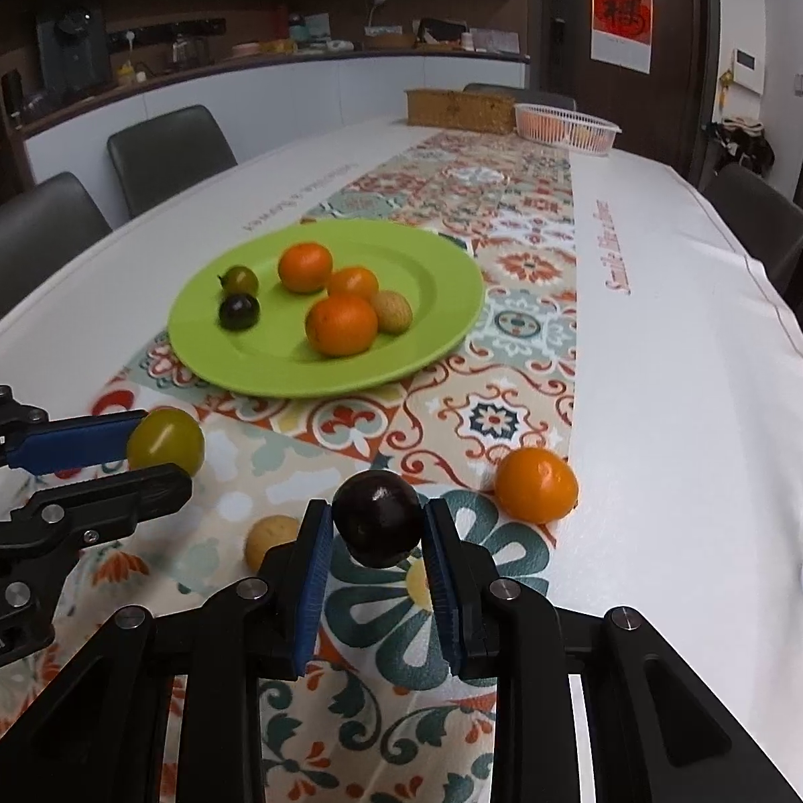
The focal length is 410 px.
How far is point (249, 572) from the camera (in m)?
0.157
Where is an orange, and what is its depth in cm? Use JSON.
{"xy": [536, 486], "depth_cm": 15.5}
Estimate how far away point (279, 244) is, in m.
0.330
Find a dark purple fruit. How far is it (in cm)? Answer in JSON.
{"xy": [376, 507], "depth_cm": 11.1}
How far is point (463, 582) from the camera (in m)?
0.081
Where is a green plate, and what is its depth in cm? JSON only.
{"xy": [268, 359], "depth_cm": 23.7}
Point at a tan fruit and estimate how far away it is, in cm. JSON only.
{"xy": [391, 305], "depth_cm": 23.9}
